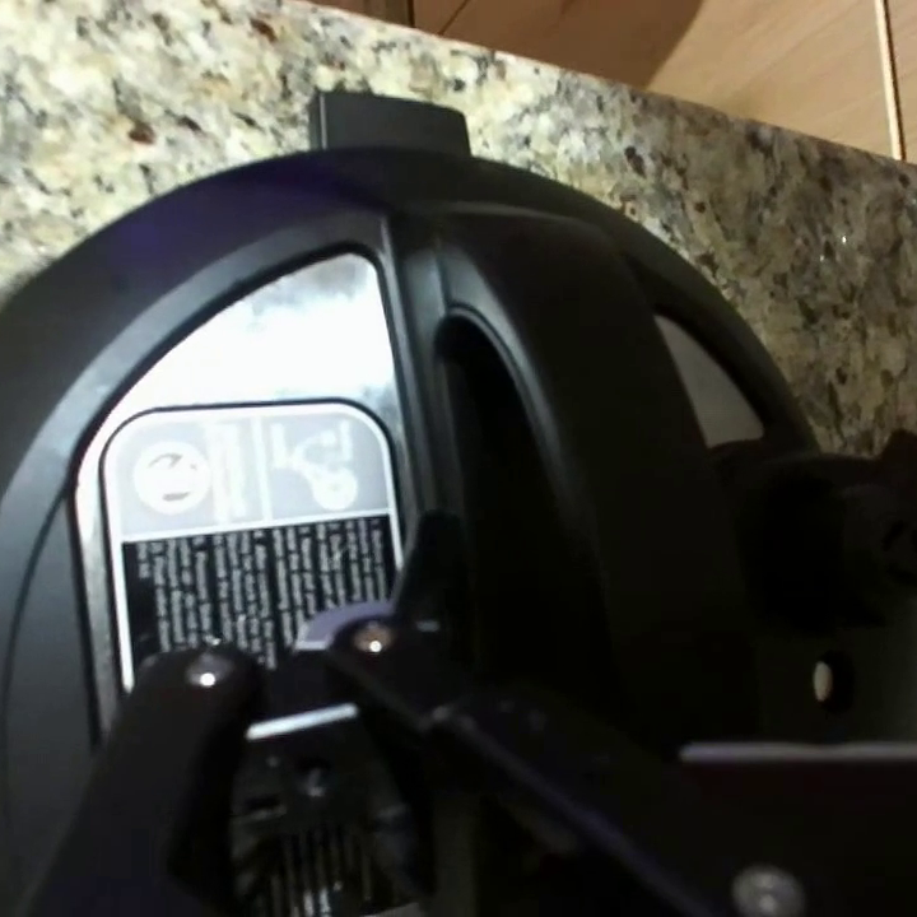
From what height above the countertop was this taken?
206mm.

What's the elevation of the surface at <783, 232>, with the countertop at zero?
0mm.

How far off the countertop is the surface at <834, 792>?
139mm.

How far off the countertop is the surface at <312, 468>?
55mm.

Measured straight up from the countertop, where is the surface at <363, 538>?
57mm.

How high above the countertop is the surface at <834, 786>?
139mm.

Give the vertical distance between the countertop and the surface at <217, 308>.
50mm.

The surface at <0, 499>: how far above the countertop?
47mm.

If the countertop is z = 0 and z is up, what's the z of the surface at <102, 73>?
0mm.

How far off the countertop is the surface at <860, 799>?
141mm.

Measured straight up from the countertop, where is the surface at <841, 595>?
79mm.

